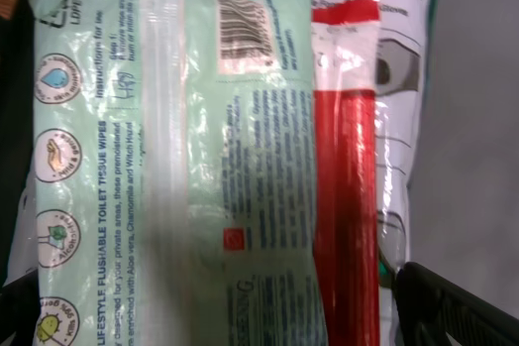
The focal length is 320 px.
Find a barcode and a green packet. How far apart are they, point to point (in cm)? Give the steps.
Barcode: at (246, 45), depth ≈ 8.4 cm
Green packet: at (175, 153), depth ≈ 7.7 cm
Difference in the image plane ≈ 3.3 cm
Depth difference = 8.4 − 7.7 = 0.7 cm
Straight-line distance = √(difference in the image plane² + depth difference²) = √(3.3² + 0.7²) = 3.4 cm
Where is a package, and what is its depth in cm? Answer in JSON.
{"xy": [404, 4], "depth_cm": 10.8}
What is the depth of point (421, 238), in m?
0.122
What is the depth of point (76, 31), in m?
0.083
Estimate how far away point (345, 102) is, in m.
0.093
